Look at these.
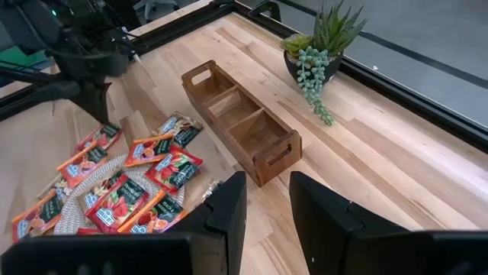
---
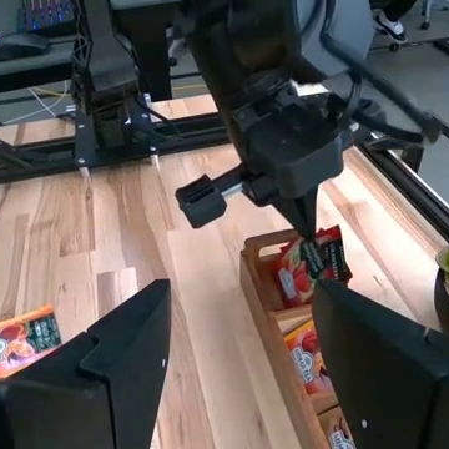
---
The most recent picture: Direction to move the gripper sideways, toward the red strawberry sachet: right.
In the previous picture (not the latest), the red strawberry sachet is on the left.
